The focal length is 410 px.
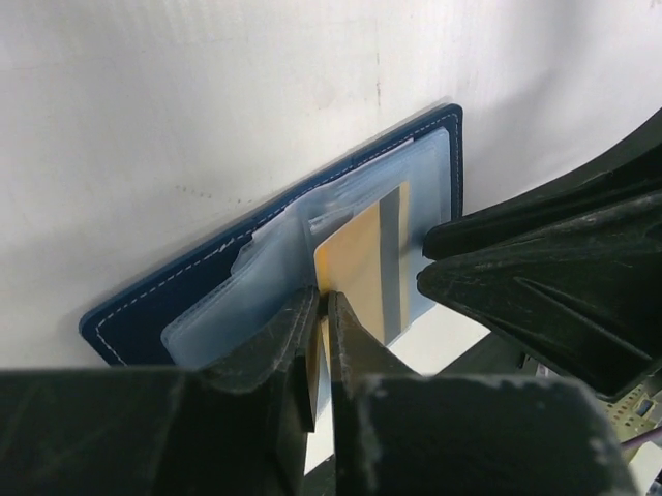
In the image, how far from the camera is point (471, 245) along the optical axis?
173 mm

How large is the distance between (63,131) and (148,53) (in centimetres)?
2.8

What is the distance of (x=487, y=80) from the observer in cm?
18.0

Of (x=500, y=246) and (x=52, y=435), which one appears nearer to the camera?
(x=52, y=435)

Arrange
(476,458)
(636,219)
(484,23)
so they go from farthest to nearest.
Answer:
(484,23) → (636,219) → (476,458)

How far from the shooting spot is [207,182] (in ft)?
0.402

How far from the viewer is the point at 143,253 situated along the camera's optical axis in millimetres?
119

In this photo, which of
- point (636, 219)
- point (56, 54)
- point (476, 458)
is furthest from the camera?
point (636, 219)

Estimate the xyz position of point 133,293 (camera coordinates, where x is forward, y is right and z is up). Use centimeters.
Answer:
(11.8, -5.8, -1.4)

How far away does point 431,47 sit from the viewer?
0.153 m

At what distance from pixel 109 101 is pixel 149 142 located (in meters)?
0.013

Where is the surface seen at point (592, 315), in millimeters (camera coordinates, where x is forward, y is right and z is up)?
(139, 90, -24)

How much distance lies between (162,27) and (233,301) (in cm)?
8.3

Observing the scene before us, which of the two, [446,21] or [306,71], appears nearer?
[306,71]

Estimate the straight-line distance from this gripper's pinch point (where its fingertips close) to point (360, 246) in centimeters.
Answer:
2.6

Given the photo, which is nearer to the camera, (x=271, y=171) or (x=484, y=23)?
(x=271, y=171)

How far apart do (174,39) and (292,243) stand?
0.236 feet

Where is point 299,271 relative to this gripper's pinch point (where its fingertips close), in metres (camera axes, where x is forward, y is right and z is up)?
(0.004, -0.008, 0.007)

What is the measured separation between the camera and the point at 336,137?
144mm

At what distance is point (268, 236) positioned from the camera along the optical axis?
0.139 metres

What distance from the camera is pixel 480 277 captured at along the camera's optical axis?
0.486 feet

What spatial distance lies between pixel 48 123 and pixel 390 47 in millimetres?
107

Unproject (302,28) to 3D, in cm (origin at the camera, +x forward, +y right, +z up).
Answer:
(12.1, -0.9, 6.5)

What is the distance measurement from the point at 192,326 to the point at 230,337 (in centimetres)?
1.5

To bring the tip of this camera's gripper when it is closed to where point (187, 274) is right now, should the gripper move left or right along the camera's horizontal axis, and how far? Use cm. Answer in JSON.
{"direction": "left", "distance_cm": 4.1}

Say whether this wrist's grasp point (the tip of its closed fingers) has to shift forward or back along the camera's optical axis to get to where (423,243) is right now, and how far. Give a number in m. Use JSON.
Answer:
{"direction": "forward", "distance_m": 0.043}

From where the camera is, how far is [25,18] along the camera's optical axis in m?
0.085
